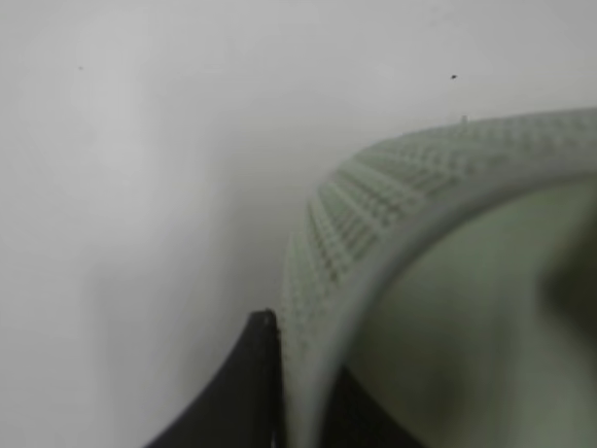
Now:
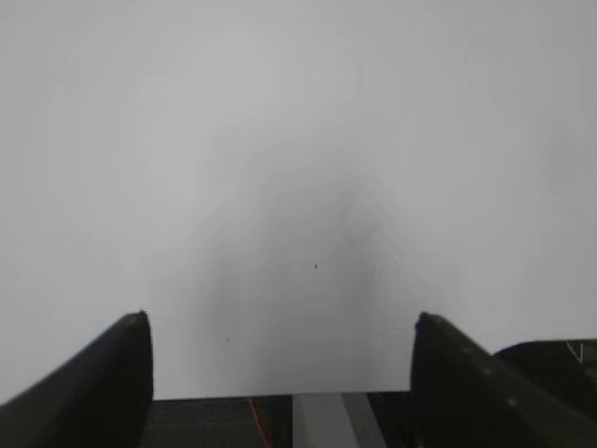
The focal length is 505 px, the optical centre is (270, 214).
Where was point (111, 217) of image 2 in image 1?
out of view
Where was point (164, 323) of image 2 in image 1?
out of view
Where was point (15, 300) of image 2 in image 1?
out of view
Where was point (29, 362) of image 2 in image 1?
out of view
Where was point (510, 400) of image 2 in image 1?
on the gripper
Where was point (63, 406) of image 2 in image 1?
on the gripper
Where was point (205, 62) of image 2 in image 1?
out of view
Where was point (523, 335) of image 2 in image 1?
out of view
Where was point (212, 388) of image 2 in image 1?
out of view
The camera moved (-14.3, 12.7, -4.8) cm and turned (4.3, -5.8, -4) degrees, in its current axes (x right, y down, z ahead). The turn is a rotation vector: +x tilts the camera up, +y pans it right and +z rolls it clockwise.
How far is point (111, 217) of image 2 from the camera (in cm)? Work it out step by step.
In image 1: out of view, so can't triangulate
Depth by eye ≈ 25.3 cm
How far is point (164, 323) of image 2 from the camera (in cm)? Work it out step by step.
In image 1: out of view, so can't triangulate
Depth by eye ≈ 25.9 cm
